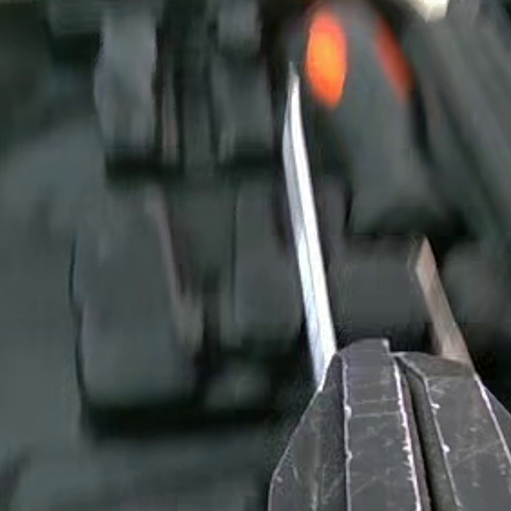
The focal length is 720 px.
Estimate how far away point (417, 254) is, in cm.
14.8
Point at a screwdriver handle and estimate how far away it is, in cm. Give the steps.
Pixel: (357, 78)
Edges: (324, 125), (411, 106)
Size in pixels = sqrt((411 - 324)^2 + (125 - 106)^2) = 89 px
Real size: about 2.3 cm
Depth = focal length * real size / size in pixels = 720 * 2.3 / 89 = 18.6 cm
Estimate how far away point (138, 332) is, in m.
0.132
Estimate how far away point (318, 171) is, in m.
0.166
